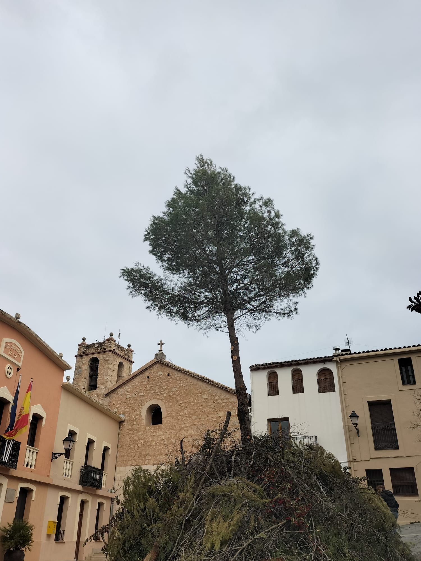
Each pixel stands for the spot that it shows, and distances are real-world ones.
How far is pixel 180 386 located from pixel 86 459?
5183 mm

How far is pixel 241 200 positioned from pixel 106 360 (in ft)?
48.0

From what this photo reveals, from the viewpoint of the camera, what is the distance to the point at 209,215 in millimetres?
13867

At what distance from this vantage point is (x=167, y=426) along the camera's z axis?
67.7 ft

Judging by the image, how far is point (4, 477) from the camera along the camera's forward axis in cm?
1270

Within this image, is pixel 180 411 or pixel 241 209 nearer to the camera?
pixel 241 209

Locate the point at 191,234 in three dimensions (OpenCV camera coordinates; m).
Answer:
(-0.56, -1.37, 13.83)

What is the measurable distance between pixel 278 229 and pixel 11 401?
31.1 feet

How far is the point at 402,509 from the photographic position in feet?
51.0

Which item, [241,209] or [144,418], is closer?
[241,209]

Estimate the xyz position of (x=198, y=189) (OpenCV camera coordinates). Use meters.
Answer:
(-0.38, -2.91, 14.75)

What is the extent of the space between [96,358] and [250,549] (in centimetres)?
2252

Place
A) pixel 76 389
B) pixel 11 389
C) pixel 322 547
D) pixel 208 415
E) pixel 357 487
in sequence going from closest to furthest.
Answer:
pixel 322 547 < pixel 357 487 < pixel 11 389 < pixel 76 389 < pixel 208 415

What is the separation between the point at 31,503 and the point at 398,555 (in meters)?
11.8

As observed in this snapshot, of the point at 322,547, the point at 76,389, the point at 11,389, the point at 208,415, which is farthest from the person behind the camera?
the point at 208,415

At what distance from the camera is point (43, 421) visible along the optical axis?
14.9 m

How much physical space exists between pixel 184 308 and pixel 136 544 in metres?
9.43

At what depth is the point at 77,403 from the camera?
17.5 m

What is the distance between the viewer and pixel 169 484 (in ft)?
19.3

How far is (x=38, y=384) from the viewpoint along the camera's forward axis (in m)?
14.9

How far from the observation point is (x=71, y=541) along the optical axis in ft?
51.3

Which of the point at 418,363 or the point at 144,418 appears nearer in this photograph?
the point at 418,363

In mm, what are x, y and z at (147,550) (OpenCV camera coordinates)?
(-718, 3070, 5223)
